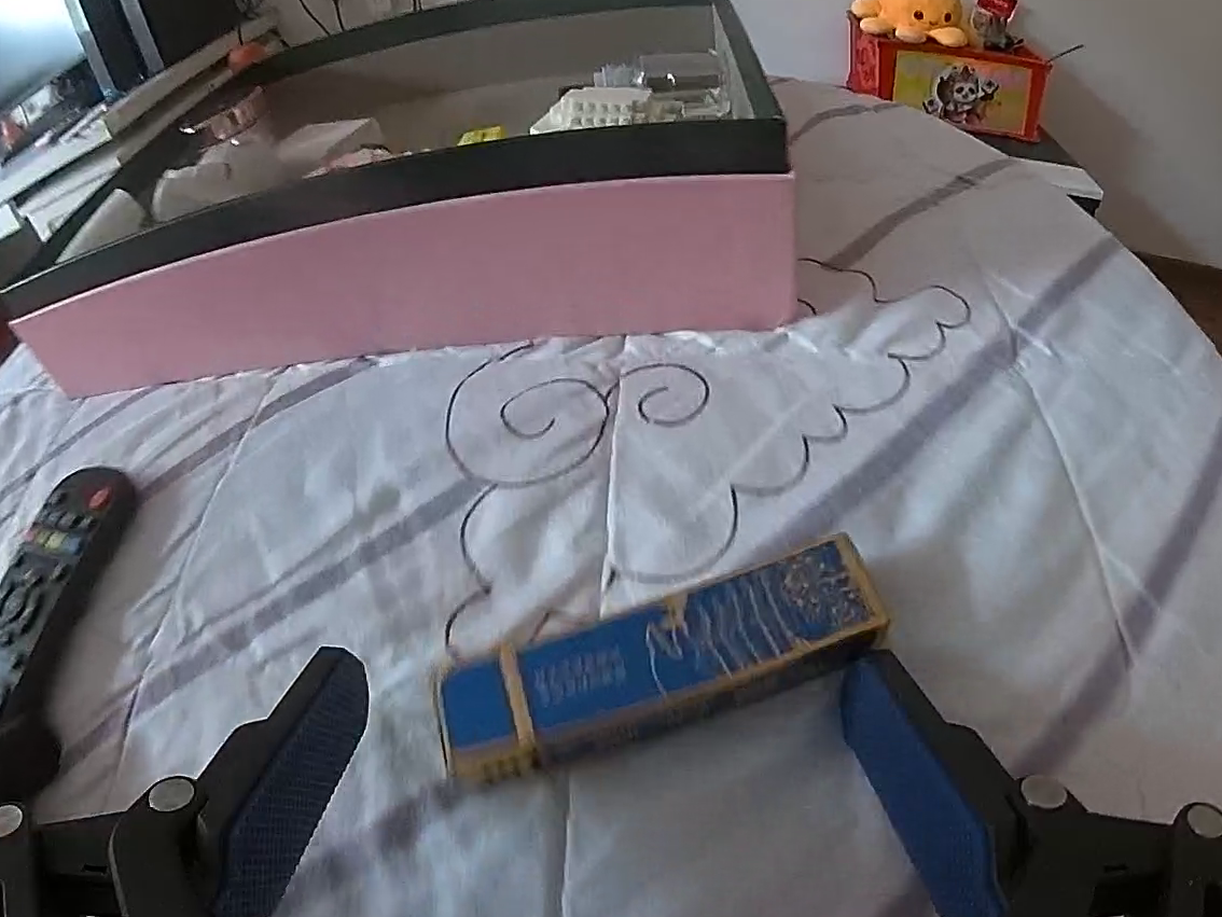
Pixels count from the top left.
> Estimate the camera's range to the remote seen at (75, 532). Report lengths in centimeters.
14.6 cm
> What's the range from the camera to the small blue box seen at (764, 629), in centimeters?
10.5 cm
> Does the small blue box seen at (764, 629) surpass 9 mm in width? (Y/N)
Y
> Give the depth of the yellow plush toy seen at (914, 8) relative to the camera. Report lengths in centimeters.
73.9 cm
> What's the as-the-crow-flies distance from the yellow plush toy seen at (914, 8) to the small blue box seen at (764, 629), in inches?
42.5 in
